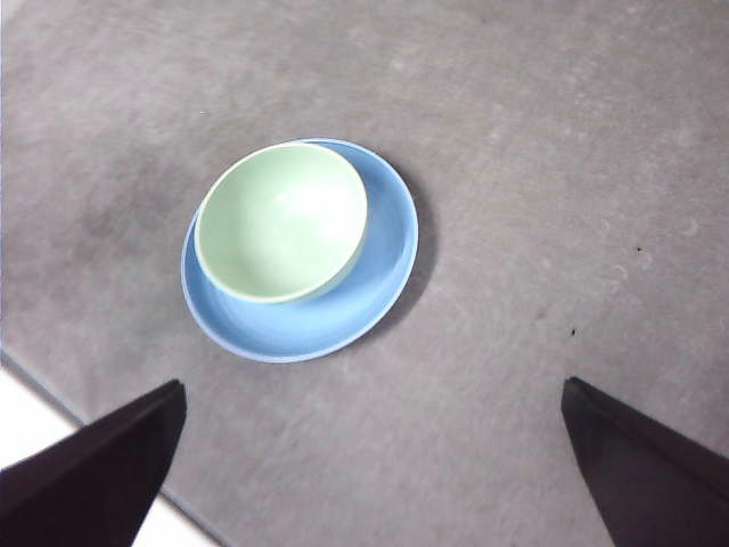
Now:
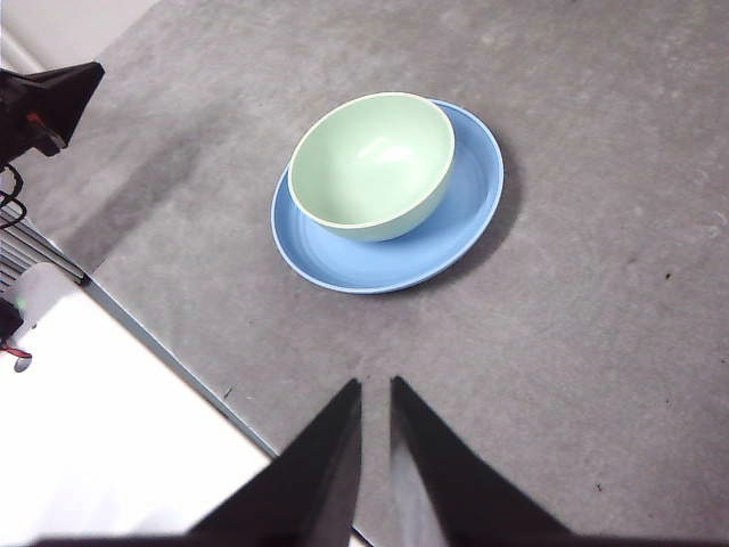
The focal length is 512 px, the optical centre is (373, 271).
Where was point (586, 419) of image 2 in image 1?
[501, 480]
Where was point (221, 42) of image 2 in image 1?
[111, 52]
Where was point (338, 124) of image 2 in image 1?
[247, 173]
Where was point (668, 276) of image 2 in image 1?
[573, 332]
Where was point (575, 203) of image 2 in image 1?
[488, 254]
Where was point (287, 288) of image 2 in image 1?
[206, 349]
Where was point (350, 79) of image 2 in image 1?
[258, 104]
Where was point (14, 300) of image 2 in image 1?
out of view
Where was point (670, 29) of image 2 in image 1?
[577, 60]
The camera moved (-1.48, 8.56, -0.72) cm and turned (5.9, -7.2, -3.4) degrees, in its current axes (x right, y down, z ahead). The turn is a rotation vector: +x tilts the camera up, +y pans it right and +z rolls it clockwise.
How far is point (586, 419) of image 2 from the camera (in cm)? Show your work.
Match in image 1: (501, 480)
Lens distortion: small
Corrected for the turn = (501, 480) rotated by (-5.9, 7.2, 3.4) degrees = (565, 565)
Disparity in y = 565 − 419 = 146 px
Pixels from centre = 565 − 271 = 294 px
Depth = (focal length × move down − pixels from centre × move ahead) ÷ disparity = (512 × 8.56 − 294 × (-0.72)) ÷ 146 = (4382.72 − (-211.68)) ÷ 146 = 4594.4 ÷ 146 = 31.5 cm
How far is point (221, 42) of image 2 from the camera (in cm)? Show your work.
Match in image 1: (111, 52)
Lens distortion: small
Corrected for the turn = (111, 52) rotated by (-5.9, 7.2, 3.4) degrees = (206, 109)
Disparity in y = 109 − 42 = 67 px
Pixels from centre = 109 − 271 = -162 px
Depth = (focal length × move down − pixels from centre × move ahead) ÷ disparity = (512 × 8.56 − (-162) × (-0.72)) ÷ 67 = (4382.72 − 116.64) ÷ 67 = 4266.08 ÷ 67 = 63.7 cm
